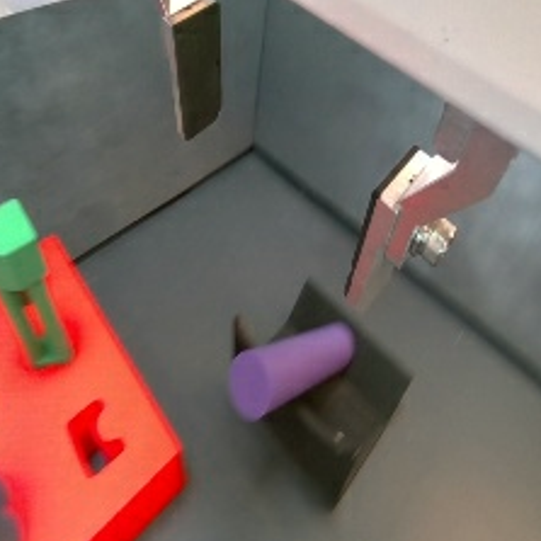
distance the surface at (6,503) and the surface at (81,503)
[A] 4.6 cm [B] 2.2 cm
A
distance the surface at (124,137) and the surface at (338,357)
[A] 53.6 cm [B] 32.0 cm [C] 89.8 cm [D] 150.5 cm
B
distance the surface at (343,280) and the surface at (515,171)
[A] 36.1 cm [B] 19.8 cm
B
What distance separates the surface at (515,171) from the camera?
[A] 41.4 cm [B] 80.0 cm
A
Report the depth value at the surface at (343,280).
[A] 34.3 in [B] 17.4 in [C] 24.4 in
B
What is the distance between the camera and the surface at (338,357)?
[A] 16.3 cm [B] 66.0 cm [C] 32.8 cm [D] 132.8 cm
C
